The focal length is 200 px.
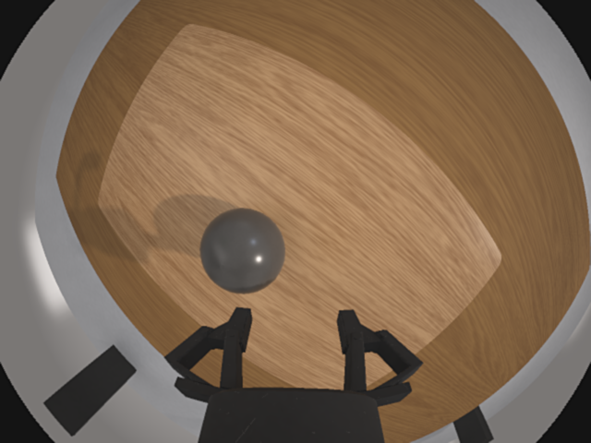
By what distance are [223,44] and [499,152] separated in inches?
12.65

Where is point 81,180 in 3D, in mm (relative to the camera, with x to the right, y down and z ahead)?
(-412, -79, 230)

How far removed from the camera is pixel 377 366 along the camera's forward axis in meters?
0.194

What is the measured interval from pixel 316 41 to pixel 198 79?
0.423 feet

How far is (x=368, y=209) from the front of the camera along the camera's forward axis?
0.540 ft

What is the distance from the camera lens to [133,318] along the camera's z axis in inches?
10.26

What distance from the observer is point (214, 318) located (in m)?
0.214

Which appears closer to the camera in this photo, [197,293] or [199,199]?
[199,199]

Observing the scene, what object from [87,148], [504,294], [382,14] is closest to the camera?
[382,14]

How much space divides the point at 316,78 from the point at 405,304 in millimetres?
232

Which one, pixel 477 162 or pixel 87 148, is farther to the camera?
pixel 87 148

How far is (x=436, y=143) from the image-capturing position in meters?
0.145

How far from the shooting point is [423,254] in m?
0.163

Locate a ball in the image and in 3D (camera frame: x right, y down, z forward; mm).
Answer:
(242,251), at (-32, 18, 121)

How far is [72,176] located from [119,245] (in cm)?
24.6

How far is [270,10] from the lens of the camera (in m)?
0.139

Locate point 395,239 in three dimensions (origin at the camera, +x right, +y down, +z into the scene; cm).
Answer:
(8.9, 1.6, 16.5)

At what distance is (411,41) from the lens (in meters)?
0.125
